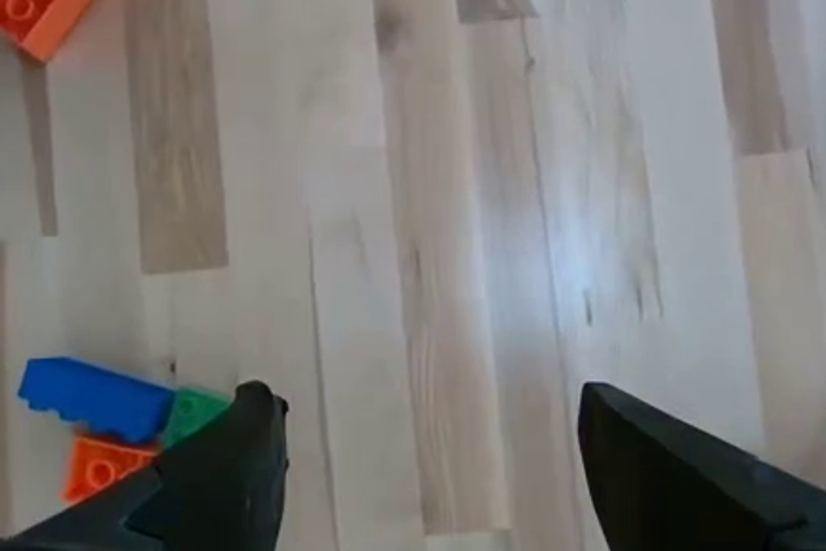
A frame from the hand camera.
sideways move to the blue block at (96, 399)	Left 141 mm.
gripper approach distance the blue block at (96, 399)	162 mm.
